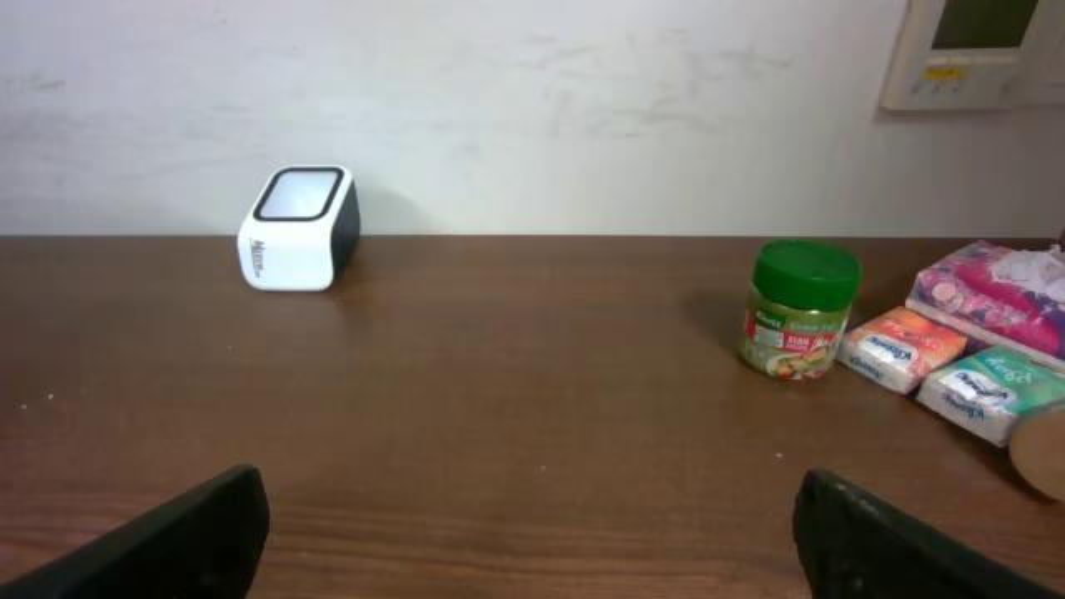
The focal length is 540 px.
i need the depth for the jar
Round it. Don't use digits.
Thirty-five centimetres
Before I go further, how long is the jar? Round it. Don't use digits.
Ten centimetres
